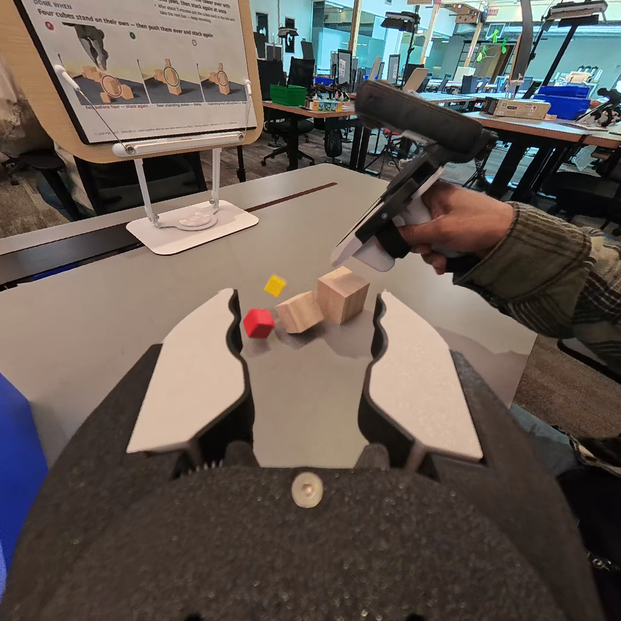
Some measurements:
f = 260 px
Operator: For the log: distance between point 594,53 and point 63,93? Report lengths in mm. Return JSON.
Robot: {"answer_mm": 6655}
Operator: For the log: distance between point 241,0 and point 19,447? Report lengths in mm. Return JSON.
Robot: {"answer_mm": 644}
Operator: For the log: distance between point 296,80 and point 317,158? Report lengths in mm. Return JSON.
Robot: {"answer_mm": 1172}
Operator: Give the depth of point 19,447 relative to the camera. Report lengths in mm. Return JSON.
Robot: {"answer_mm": 190}
Operator: Who's farther from the camera here, point 296,80 or point 553,450? Return JSON.
Robot: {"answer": "point 296,80"}
Operator: So how far away from us is point 241,0 in this picture? Report lengths in mm. Return JSON.
Robot: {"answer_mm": 415}
Operator: distance from camera to point 594,53? Report lengths in mm. Return JSON.
Robot: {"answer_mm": 3810}
Operator: What is the depth value of point 317,158? Report lengths in mm. Return JSON.
Robot: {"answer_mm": 3739}
